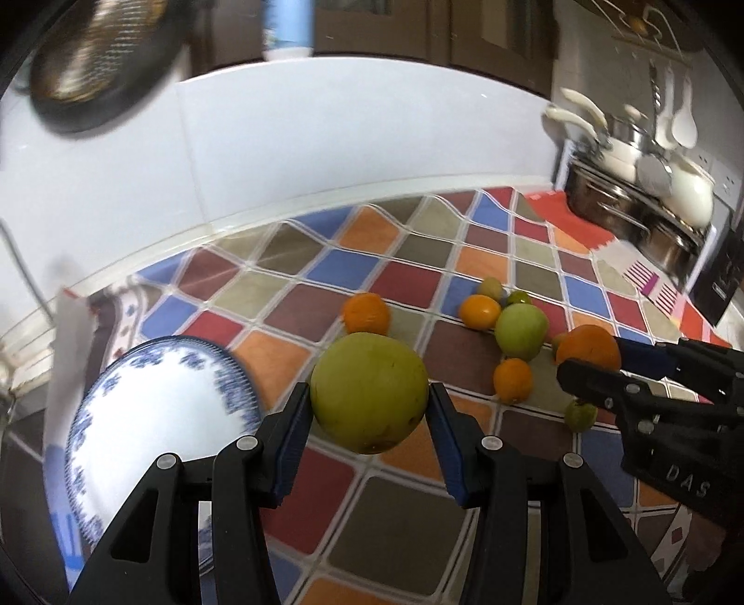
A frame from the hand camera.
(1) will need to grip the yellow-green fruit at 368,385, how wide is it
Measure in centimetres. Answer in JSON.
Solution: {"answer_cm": 4.6}
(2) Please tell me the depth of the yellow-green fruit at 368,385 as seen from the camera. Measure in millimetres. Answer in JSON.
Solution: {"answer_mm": 98}
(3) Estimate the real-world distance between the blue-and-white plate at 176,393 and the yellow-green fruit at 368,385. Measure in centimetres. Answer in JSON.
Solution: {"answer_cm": 19.2}
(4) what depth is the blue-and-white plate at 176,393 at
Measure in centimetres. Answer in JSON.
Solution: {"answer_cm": 19.4}
